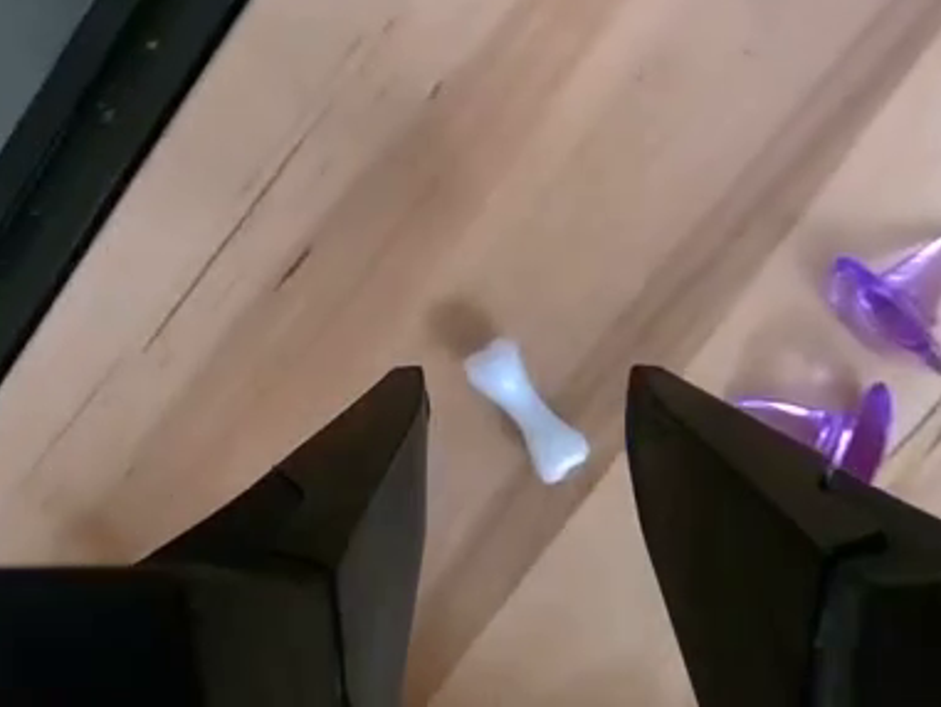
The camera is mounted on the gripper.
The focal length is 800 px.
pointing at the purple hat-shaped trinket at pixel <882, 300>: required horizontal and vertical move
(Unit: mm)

58mm to the right; 4mm up.

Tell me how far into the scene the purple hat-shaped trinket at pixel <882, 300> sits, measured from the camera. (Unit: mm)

About 129mm.

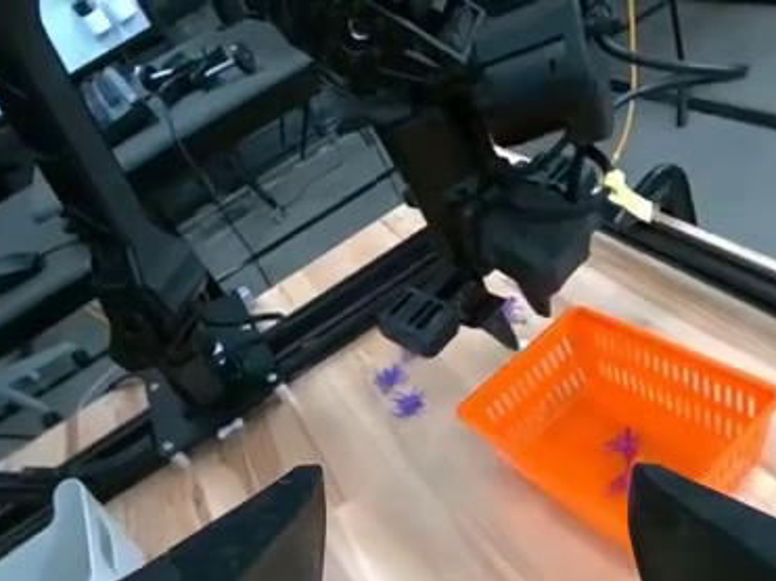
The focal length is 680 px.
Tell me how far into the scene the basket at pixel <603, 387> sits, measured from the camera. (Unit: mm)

About 460mm.

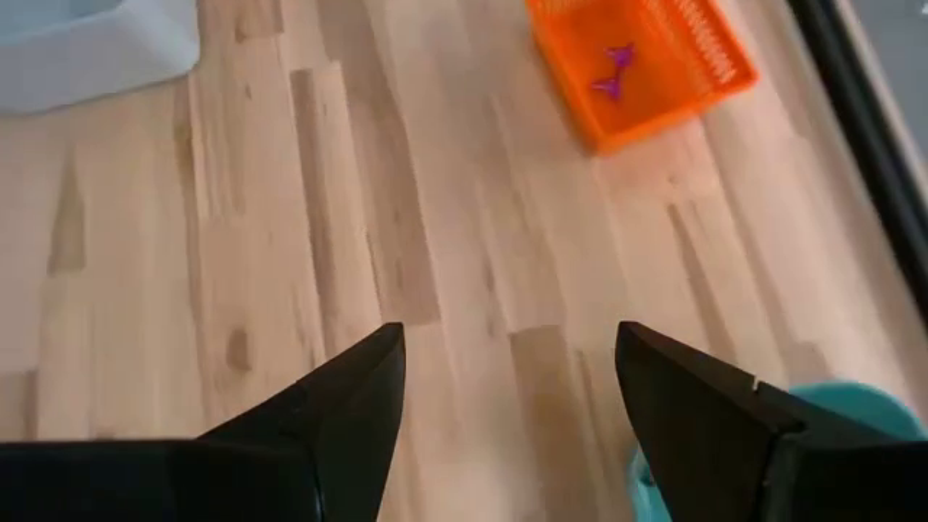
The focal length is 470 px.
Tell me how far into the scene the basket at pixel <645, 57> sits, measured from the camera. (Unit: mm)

About 368mm.

